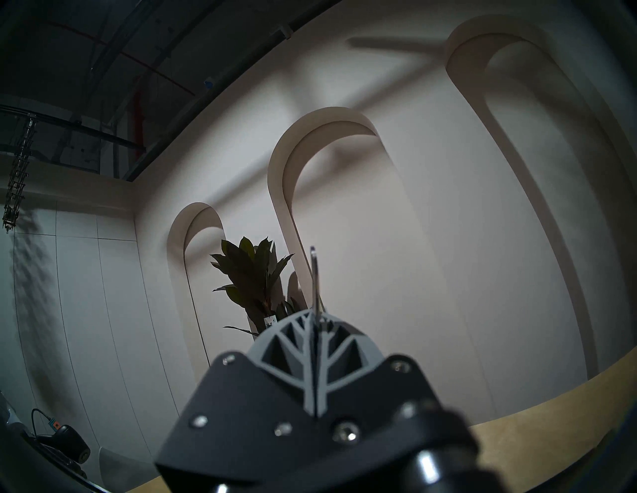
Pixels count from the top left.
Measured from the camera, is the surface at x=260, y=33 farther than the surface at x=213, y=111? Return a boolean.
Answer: true
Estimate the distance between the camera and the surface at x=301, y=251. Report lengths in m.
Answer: 1.72 m
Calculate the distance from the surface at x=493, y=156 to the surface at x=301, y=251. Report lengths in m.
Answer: 1.26 m
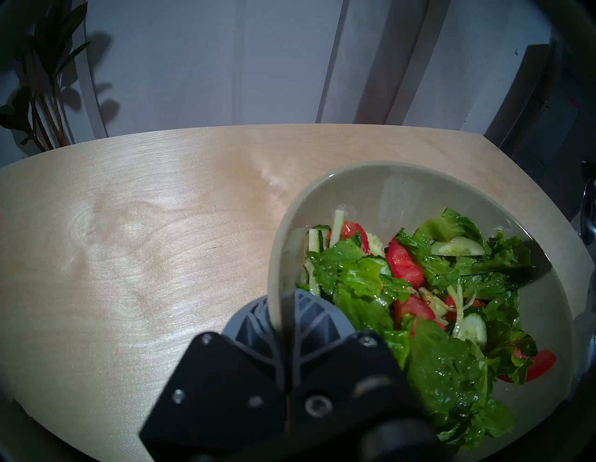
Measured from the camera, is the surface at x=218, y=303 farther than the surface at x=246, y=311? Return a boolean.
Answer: true
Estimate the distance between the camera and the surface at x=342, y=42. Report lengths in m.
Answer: 1.28 m
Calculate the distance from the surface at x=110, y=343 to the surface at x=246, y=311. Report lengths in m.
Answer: 0.13 m
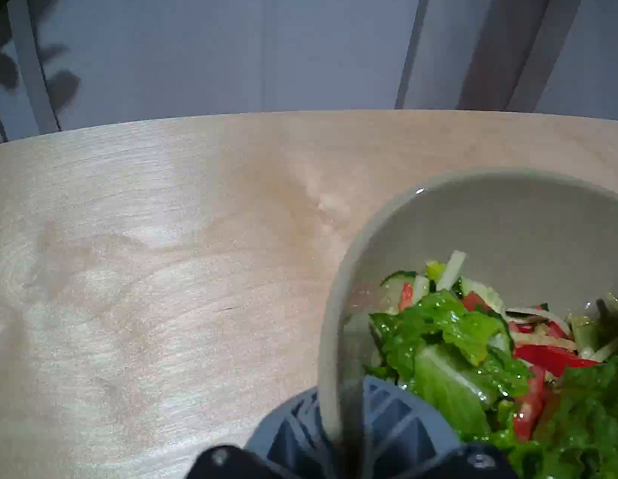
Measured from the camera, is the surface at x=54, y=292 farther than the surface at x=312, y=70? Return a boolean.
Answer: false
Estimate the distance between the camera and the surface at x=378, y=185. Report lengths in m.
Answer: 0.31 m
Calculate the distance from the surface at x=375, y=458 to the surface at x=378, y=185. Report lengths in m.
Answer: 0.26 m
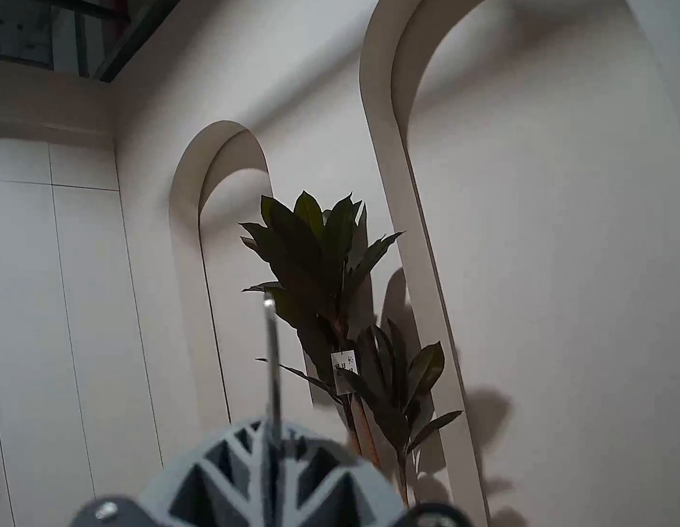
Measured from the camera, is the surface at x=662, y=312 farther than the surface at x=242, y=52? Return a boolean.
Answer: false
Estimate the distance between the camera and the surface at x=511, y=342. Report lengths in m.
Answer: 1.45 m
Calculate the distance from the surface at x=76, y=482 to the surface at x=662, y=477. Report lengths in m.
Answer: 2.38 m
